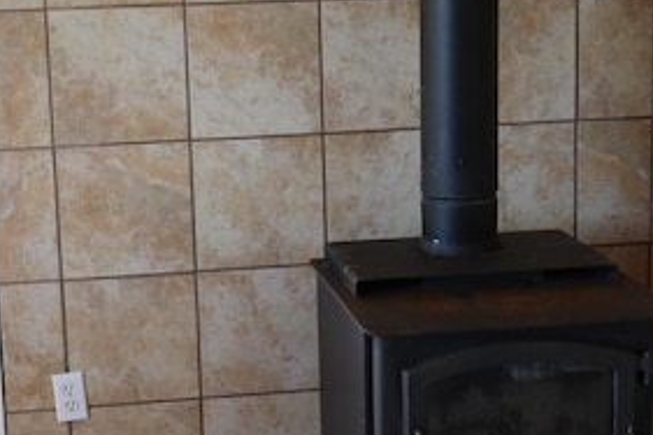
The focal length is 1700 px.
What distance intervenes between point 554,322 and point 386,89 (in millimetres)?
846

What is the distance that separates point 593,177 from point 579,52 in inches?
11.0

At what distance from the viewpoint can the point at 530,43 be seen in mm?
3654

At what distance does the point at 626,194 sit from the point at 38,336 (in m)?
1.32

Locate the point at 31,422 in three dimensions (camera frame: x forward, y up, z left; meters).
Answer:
(3.64, -0.44, 0.63)

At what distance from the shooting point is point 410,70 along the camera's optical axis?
3626mm

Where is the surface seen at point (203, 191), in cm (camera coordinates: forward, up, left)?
(360, 5, 26)

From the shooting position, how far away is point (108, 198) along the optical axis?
3.57 metres

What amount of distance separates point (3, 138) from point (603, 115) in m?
1.28

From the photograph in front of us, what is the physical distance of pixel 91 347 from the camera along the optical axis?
3.62 m

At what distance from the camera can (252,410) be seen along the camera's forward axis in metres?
3.71

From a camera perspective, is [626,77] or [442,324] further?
[626,77]

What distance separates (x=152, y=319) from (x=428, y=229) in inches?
26.3

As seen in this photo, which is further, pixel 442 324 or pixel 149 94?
pixel 149 94

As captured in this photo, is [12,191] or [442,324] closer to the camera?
[442,324]

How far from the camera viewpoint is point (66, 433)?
12.0ft

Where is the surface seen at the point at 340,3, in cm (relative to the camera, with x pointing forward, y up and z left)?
(357, 45, -3)

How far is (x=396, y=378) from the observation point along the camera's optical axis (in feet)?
9.69

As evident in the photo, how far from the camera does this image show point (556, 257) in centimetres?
326

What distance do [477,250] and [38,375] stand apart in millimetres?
995

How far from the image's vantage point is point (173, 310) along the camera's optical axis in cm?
364
